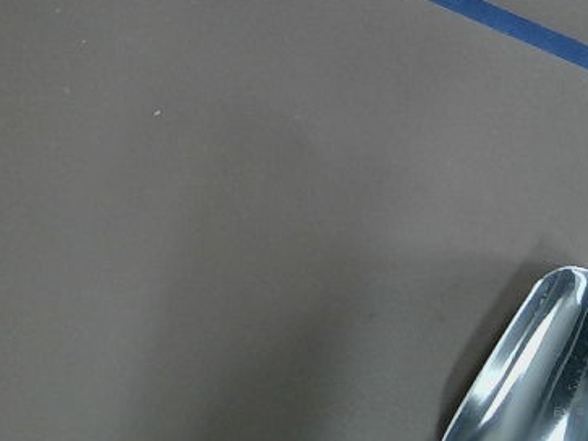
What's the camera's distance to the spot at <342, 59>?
0.345 metres
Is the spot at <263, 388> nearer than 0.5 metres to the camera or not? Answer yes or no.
yes
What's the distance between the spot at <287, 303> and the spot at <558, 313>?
0.124 metres
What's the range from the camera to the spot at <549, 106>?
0.333 metres
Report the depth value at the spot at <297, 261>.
0.355 metres
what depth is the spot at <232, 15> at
0.351 metres
